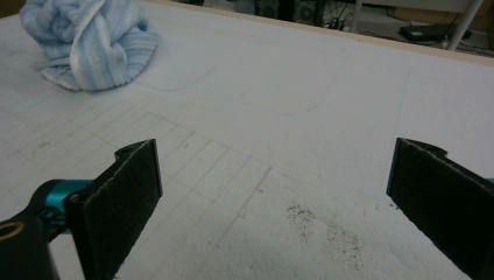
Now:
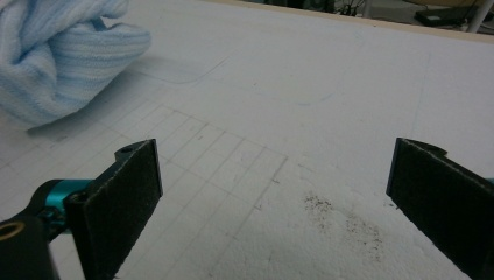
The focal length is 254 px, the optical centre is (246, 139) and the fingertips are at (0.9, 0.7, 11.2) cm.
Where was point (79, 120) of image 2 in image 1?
[63, 126]
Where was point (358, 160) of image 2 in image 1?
[340, 170]
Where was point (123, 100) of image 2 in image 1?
[110, 107]
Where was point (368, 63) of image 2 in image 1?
[352, 76]
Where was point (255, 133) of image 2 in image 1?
[241, 142]
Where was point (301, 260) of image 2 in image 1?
[282, 269]
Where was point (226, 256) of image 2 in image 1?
[208, 264]
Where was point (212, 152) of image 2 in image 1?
[198, 160]
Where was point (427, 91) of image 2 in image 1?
[406, 104]
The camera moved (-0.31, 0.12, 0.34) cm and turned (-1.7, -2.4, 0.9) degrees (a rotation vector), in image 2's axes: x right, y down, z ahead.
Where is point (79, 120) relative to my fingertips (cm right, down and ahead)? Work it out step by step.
Same point in image 1: (63, 126)
Lens distortion: small
Corrected for the turn = (63, 126) rotated by (1.7, 2.4, -0.9) degrees = (78, 122)
Disparity in y = 122 - 120 = 2 px, too small to triangulate
Depth by eye ≈ 24.0 cm
Right of the camera = (x - centre x) · depth / focal length = (79 - 246) · 24.0 / 254 = -15.8 cm
Down from the camera = (y - centre y) · depth / focal length = (120 - 139) · 24.0 / 254 = -1.8 cm
Offset = (right, down, depth) - fingertips = (-15.8, -1.8, 24.0) - (0.9, 0.7, 11.2) = (-16.7, -2.5, 12.8) cm
Between the fingers? no
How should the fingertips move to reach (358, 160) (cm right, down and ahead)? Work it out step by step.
Same point in image 1: (340, 170)
Lens distortion: small
Corrected for the turn = (340, 170) rotated by (1.7, 2.4, -0.9) degrees = (352, 161)
Disparity in x = 352 - 358 = -6 px, too small to triangulate
Depth by eye ≈ 18.2 cm
Right of the camera = (x - centre x) · depth / focal length = (358 - 246) · 18.2 / 254 = 8.0 cm
Down from the camera = (y - centre y) · depth / focal length = (160 - 139) · 18.2 / 254 = 1.5 cm
Offset = (right, down, depth) - fingertips = (8.0, 1.5, 18.2) - (0.9, 0.7, 11.2) = (7.1, 0.8, 7.0) cm
Between the fingers? no
